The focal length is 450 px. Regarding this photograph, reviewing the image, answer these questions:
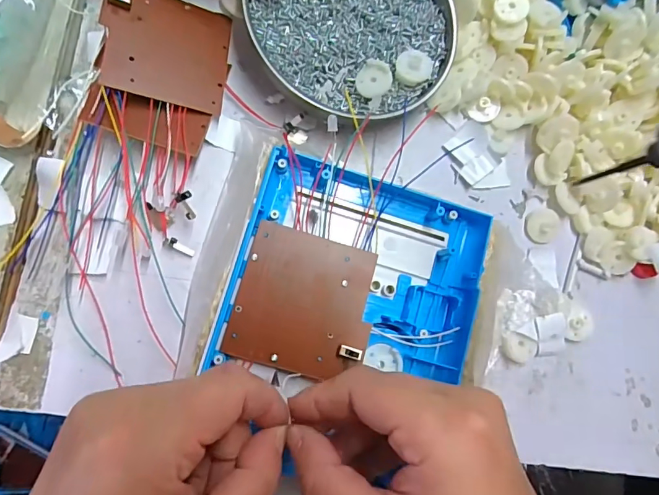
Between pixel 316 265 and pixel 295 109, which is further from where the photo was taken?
pixel 295 109

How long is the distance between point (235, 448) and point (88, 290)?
0.137m

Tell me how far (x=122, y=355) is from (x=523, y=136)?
29.9 cm

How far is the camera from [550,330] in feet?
0.970

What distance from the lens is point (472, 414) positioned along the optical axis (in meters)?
0.160

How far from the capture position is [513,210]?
1.018ft

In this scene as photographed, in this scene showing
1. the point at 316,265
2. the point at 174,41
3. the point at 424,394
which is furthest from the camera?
the point at 174,41

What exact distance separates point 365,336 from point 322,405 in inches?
2.34

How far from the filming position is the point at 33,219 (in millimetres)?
256

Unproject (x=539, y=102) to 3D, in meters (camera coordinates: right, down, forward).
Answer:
(0.142, -0.098, 0.303)

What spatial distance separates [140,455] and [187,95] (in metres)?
0.205

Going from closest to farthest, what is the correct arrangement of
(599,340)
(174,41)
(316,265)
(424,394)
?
(424,394) < (316,265) < (174,41) < (599,340)

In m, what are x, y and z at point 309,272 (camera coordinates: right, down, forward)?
(-0.011, 0.014, 0.245)

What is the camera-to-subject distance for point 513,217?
0.310 m

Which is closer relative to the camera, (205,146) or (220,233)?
(220,233)

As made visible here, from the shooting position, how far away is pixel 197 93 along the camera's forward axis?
0.275 meters

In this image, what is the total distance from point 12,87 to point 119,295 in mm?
132

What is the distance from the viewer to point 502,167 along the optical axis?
1.018 feet

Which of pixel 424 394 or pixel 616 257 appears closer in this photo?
pixel 424 394

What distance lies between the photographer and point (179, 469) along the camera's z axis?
152mm

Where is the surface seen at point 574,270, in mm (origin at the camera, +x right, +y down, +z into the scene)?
(169, 16, 309)

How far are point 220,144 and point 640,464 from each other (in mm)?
348

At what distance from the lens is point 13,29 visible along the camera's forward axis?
25.0cm
